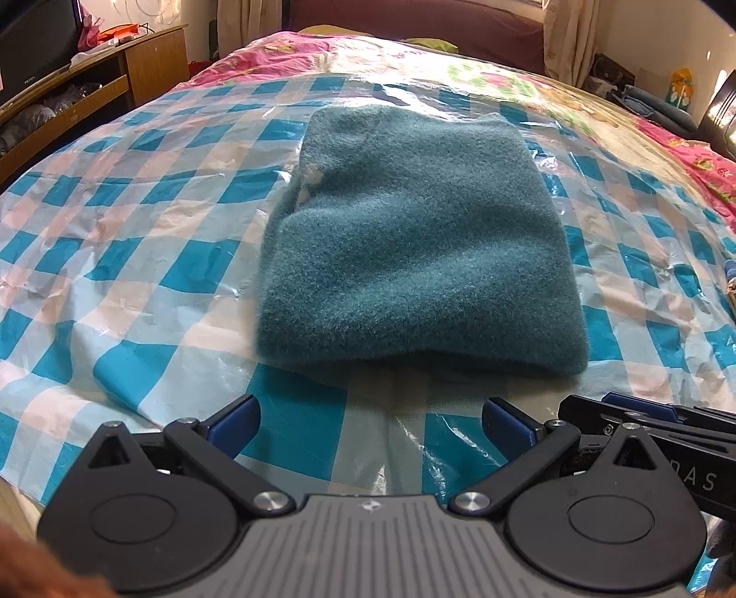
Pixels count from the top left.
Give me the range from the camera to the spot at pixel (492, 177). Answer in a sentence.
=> Relative to the camera, the spot at pixel (492, 177) sits at a depth of 9.1 in.
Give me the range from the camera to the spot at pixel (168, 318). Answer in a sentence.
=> Relative to the camera, the spot at pixel (168, 318) sits at a depth of 8.4 in.
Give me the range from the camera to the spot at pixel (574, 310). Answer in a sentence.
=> Relative to the camera, the spot at pixel (574, 310) sits at a depth of 7.8 in.
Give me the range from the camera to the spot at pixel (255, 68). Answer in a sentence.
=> Relative to the camera, the spot at pixel (255, 68) sits at a depth of 24.1 in.
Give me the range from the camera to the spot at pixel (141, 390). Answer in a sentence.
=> Relative to the camera, the spot at pixel (141, 390) sits at a depth of 6.5 in.
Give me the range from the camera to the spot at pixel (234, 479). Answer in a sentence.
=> Relative to the camera, the spot at pixel (234, 479) sits at a depth of 2.6 in.
